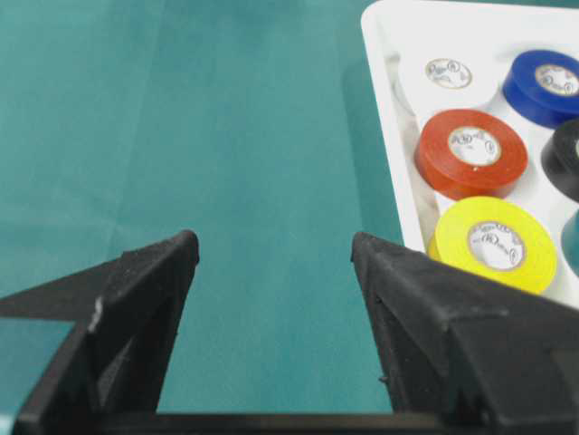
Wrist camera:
Measured across, the red-orange roll located at x=469, y=154 comes to 7.0 centimetres.
Along the camera's viewing axis, the blue roll located at x=541, y=83 is 44.9 centimetres out.
Relative to the camera, the red-orange roll located at x=469, y=154 sits at a depth of 42.0 centimetres.
